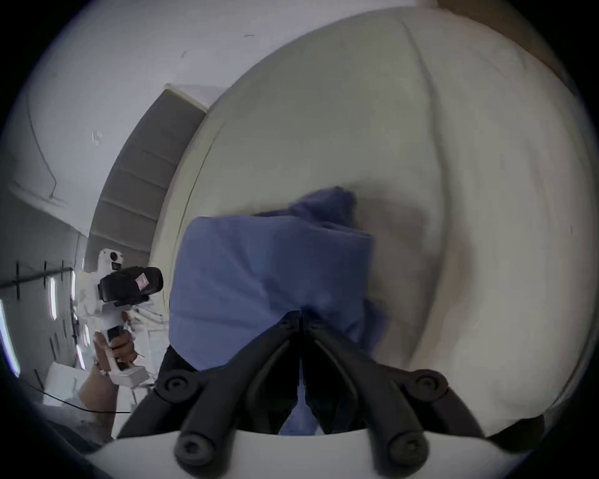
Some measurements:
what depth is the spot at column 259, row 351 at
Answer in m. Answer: Close to 0.07 metres.
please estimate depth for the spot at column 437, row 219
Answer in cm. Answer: Estimated at 9 centimetres.
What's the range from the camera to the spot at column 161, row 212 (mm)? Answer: Estimated at 655 millimetres.
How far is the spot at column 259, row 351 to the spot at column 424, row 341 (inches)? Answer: ~4 inches
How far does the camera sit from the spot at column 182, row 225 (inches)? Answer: Around 14 inches.
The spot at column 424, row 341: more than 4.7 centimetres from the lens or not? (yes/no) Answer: yes
